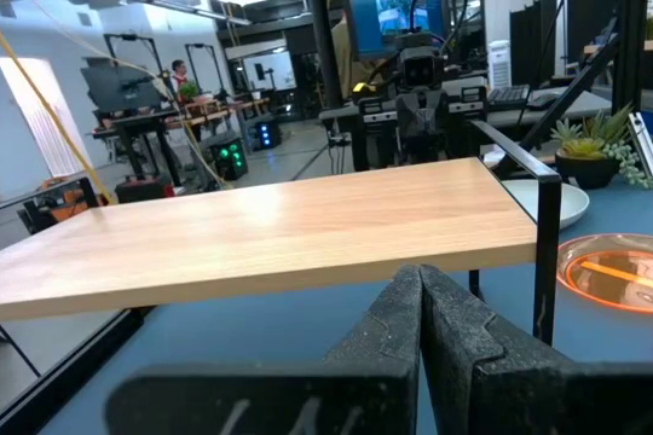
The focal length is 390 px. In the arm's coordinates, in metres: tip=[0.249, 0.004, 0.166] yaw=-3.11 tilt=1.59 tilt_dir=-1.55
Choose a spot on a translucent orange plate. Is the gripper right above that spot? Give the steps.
Translucent orange plate: pixel (645, 273)
Where the gripper would land: (434, 389)
Gap right in the image: about 0.232 m
Gap up in the image: about 0.259 m
Image right, in the arm's axes = (cos(yaw), sin(yaw)) = (cos(-3.11), sin(-3.11)) = (-1.000, -0.032)
Image up, in the arm's axes = (-sin(yaw), cos(yaw)) = (0.032, -1.000)
Move = gap right * image right + gap up * image up = 0.232 * (-1.000, -0.032) + 0.259 * (0.032, -1.000) = (-0.224, -0.266) m
Goal = tip + move = (0.249, 0.004) + (-0.224, -0.266) = (0.025, -0.262) m
Length of the move = sqrt((-0.224)^2 + (-0.266)^2) = 0.348 m
Lined up (within 0.02 m)? 0.348 >= 0.02, so no
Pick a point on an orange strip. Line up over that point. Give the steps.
Orange strip: pixel (605, 270)
Where the gripper would land: (434, 389)
Gap right in the image: about 0.202 m
Gap up in the image: about 0.276 m
Image right, in the arm's axes = (cos(yaw), sin(yaw)) = (cos(-3.11), sin(-3.11)) = (-1.000, -0.032)
Image up, in the arm's axes = (-sin(yaw), cos(yaw)) = (0.032, -1.000)
Move = gap right * image right + gap up * image up = 0.202 * (-1.000, -0.032) + 0.276 * (0.032, -1.000) = (-0.193, -0.282) m
Goal = tip + move = (0.249, 0.004) + (-0.193, -0.282) = (0.056, -0.278) m
Length of the move = sqrt((-0.193)^2 + (-0.282)^2) = 0.342 m
Lined up before moving (within 0.02 m)? 0.342 >= 0.02, so no
